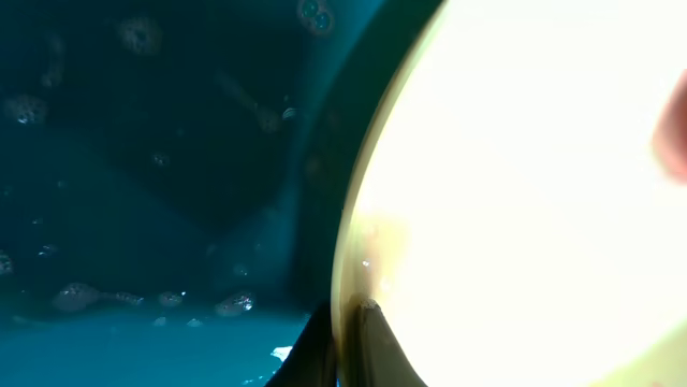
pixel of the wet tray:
<161, 161>
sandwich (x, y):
Sandwich not found
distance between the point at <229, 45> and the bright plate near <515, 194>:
81 mm
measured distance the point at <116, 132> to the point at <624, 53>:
118 mm
